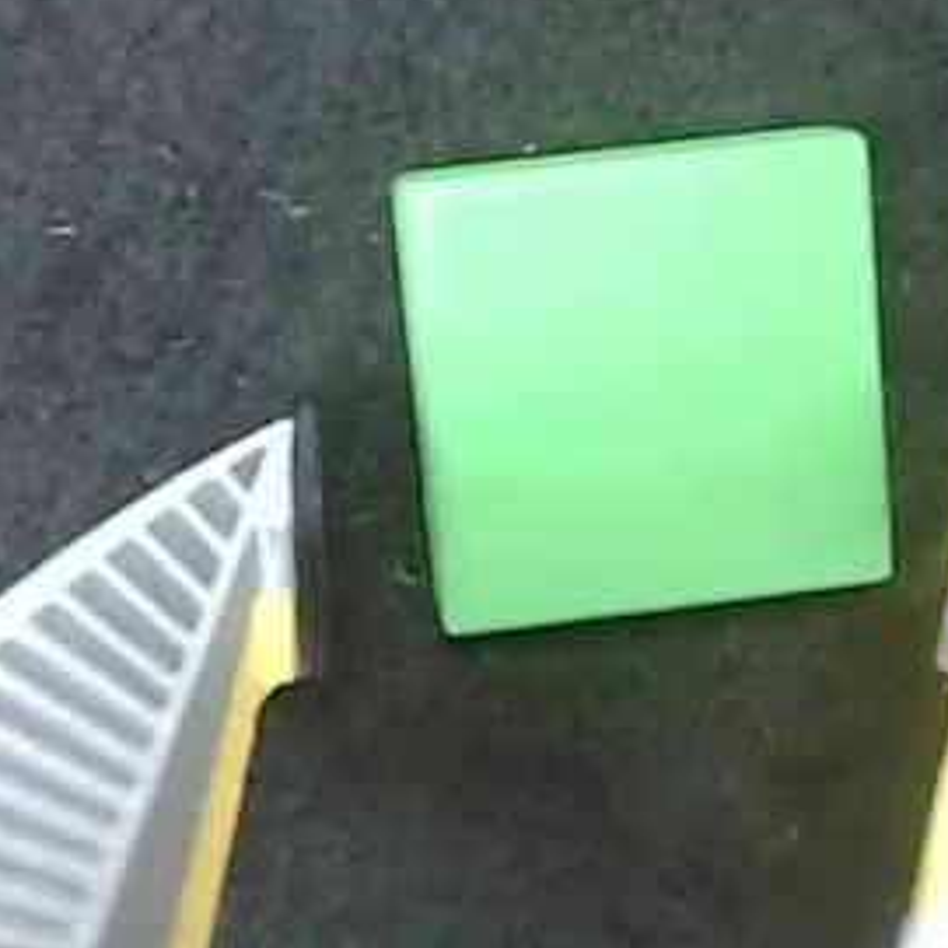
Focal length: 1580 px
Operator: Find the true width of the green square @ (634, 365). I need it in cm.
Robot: 3.8 centimetres.
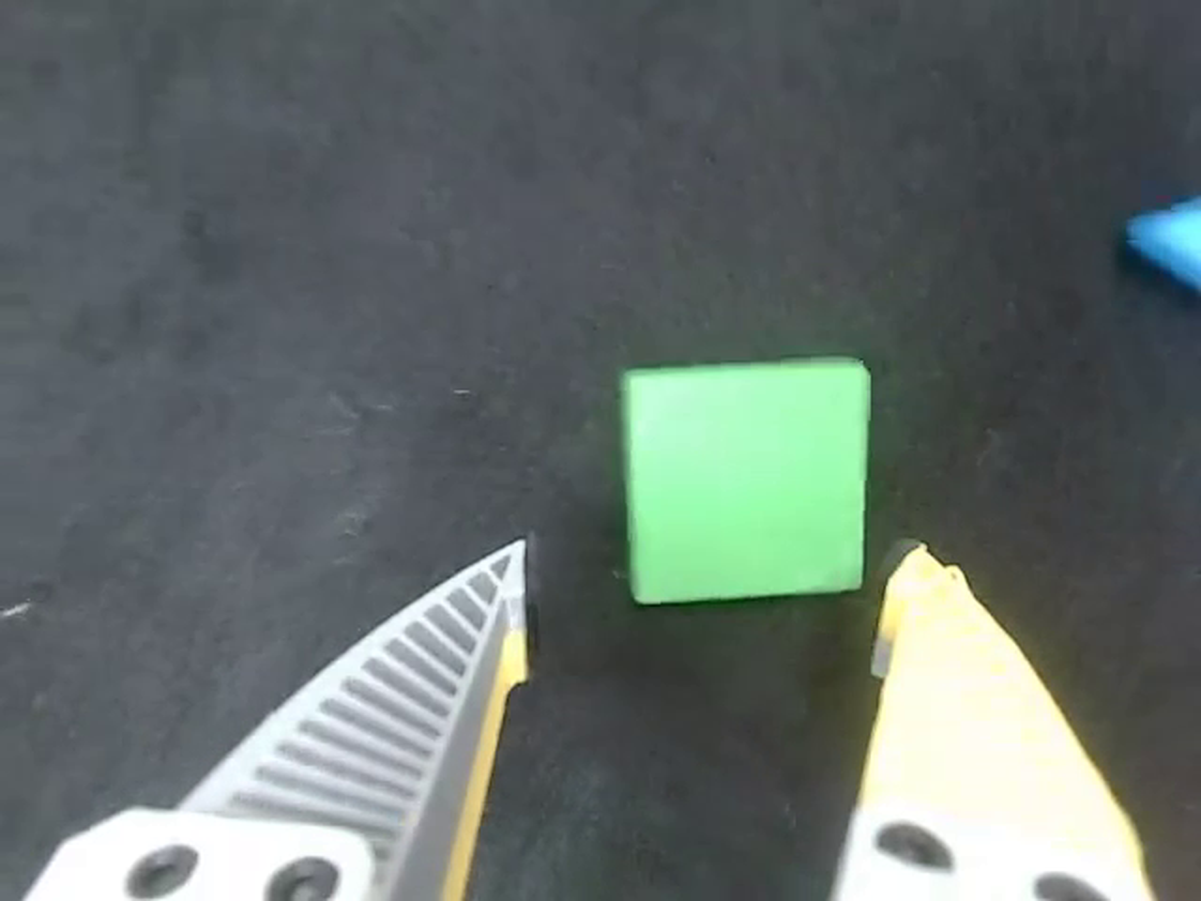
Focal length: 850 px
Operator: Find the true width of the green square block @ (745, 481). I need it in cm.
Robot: 3.8 centimetres.
